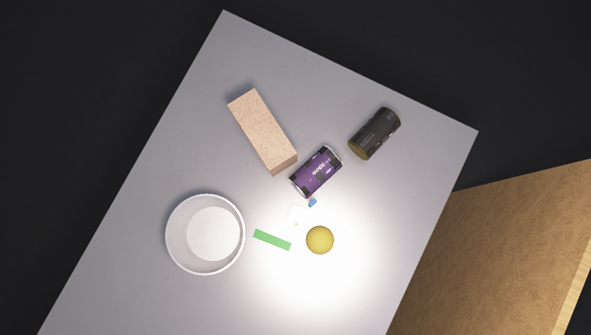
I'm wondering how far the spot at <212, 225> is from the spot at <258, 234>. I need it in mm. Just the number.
111
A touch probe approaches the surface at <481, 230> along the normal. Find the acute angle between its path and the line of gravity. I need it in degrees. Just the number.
90
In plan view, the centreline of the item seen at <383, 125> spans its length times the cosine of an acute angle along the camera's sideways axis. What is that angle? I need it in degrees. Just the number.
46
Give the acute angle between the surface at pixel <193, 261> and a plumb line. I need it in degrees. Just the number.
19
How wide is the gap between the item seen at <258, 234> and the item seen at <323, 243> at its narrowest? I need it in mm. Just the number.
37
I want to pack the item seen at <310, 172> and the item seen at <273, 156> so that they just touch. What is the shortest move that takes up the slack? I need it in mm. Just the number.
19
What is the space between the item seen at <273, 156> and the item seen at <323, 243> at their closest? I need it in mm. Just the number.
153
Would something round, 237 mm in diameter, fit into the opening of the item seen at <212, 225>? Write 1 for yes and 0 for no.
0
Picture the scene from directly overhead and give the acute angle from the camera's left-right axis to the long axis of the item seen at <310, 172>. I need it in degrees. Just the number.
43
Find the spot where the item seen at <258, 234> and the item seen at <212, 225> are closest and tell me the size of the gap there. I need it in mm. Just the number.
23
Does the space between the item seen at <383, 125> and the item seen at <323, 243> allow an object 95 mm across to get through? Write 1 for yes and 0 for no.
1
